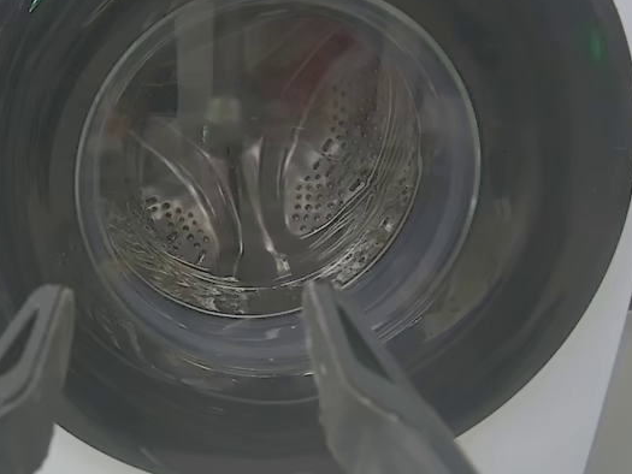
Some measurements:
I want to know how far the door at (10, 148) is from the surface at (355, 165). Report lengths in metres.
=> about 0.271 m
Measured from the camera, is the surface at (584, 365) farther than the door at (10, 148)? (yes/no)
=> yes
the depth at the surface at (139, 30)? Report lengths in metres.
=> about 0.389 m
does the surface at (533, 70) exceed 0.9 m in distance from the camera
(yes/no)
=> no
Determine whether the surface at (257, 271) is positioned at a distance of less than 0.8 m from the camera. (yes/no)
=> yes
